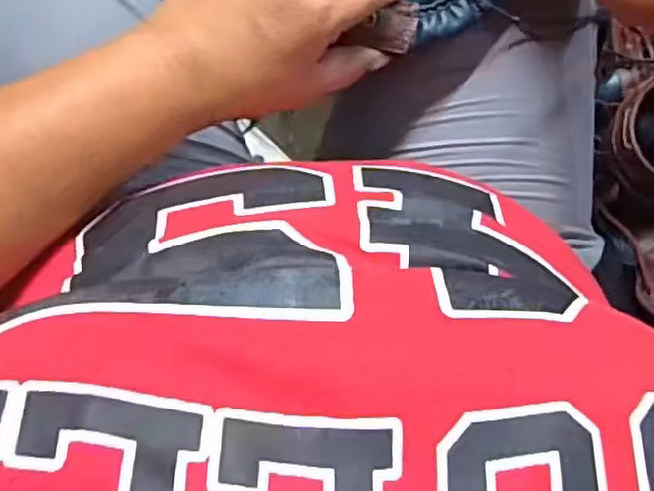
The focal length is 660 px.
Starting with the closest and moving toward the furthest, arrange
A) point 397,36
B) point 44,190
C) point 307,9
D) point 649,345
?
point 649,345 < point 44,190 < point 307,9 < point 397,36

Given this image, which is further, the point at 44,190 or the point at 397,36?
the point at 397,36

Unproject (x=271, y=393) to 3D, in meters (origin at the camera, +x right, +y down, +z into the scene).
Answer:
(-0.014, 0.037, 0.180)

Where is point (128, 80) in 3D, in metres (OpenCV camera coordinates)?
(-0.086, -0.073, 0.288)

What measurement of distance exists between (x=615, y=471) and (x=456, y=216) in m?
0.13

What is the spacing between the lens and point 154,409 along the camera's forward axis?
171 mm

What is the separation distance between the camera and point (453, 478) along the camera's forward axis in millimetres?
171

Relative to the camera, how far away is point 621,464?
0.17m

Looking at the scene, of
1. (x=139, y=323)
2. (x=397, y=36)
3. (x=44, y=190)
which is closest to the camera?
(x=139, y=323)

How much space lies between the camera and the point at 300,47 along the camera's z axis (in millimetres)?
307

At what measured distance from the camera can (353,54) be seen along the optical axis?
0.34 m

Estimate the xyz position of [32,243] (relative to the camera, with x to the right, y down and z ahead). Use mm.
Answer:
(-118, -3, 276)

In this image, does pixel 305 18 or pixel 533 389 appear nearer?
pixel 533 389

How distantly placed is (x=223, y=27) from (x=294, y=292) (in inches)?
6.06

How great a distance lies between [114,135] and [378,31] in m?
0.15

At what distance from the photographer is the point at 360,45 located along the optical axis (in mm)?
347

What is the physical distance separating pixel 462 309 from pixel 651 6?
0.623 ft

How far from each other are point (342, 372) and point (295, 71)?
0.18 meters

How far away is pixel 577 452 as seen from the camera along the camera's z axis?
172 mm

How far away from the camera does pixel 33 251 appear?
28.0cm

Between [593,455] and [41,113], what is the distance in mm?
235

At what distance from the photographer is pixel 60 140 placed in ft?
0.89

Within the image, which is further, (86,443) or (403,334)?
(403,334)
